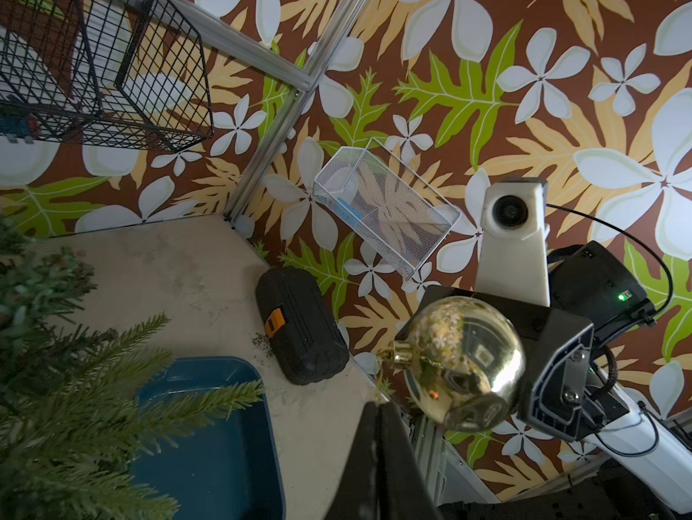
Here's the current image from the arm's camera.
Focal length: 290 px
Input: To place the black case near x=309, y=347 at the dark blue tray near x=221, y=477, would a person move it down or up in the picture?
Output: down
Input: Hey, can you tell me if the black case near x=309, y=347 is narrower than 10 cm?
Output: nope
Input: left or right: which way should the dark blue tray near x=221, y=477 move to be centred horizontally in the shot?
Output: right
